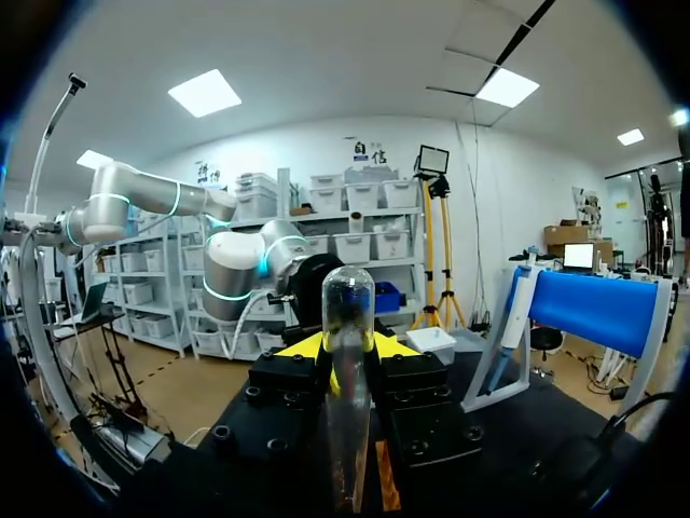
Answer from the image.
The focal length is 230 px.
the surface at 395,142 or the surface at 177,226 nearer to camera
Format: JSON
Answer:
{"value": "surface at 177,226"}
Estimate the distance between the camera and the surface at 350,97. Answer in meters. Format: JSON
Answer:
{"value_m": 1.98}
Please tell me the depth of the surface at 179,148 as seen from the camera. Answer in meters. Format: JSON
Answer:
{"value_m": 2.28}
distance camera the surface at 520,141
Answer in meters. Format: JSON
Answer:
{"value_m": 2.36}
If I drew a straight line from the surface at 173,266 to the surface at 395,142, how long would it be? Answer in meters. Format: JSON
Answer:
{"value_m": 2.98}
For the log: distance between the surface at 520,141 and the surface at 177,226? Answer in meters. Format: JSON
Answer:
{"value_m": 4.54}
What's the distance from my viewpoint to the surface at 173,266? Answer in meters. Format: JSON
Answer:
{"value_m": 2.10}
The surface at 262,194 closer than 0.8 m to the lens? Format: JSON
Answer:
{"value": false}
